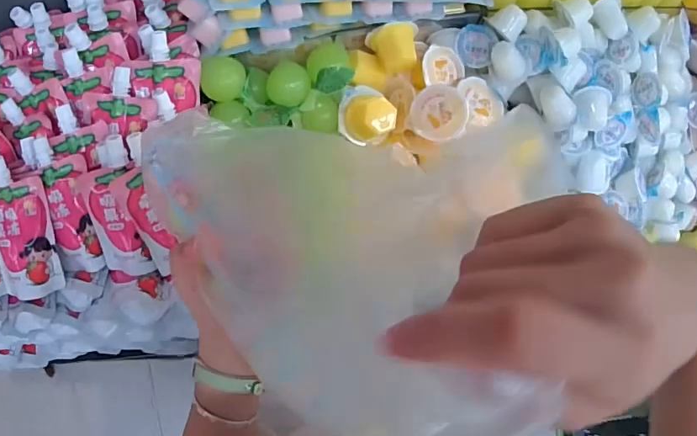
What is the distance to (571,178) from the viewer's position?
20.59 inches

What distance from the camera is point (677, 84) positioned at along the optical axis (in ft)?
1.653

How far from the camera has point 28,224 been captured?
418mm

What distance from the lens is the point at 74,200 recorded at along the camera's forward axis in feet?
1.421

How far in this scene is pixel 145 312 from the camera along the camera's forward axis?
465 mm

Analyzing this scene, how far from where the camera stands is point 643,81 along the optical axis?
513mm
